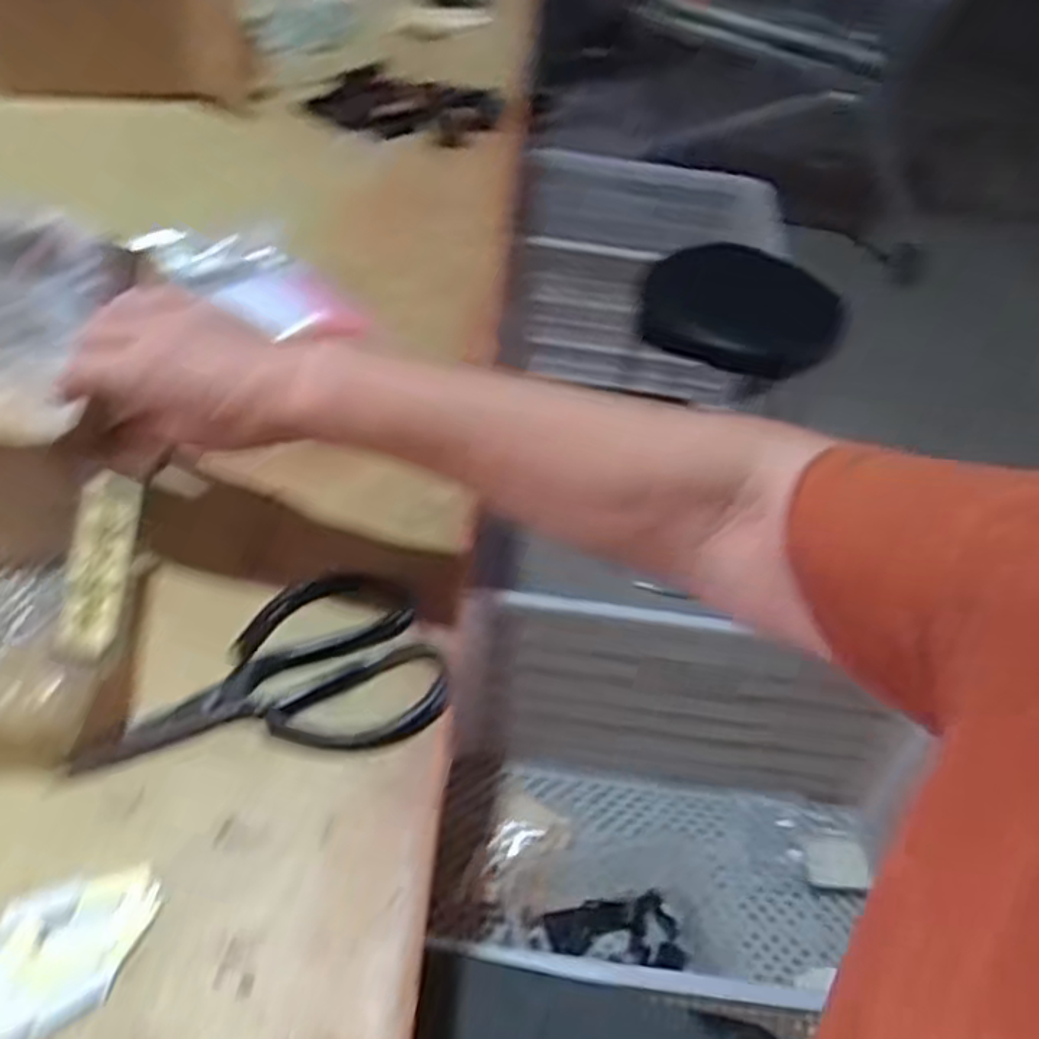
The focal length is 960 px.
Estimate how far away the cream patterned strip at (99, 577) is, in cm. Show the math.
Edge pixels: (119, 474), (80, 661)
Physical size ≈ 9.0 cm
Size in pixels = √((119 − 80)² + (661 − 474)²) = 191 px
Depth = focal length × physical size ÷ size in pixels = 960 × 9.0 ÷ 191 = 45.2 cm
